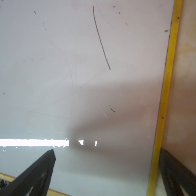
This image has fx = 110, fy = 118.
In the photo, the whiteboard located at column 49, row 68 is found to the left of the gripper.
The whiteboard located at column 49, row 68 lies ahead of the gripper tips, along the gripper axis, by 0.055 m.
